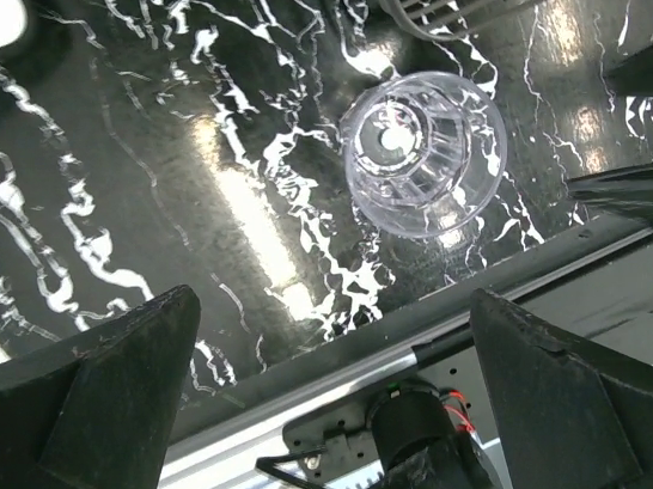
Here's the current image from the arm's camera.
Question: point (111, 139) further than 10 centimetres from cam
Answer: yes

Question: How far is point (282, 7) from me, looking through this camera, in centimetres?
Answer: roughly 28.0 centimetres

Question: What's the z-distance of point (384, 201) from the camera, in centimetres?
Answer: roughly 32.5 centimetres

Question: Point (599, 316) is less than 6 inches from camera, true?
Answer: no

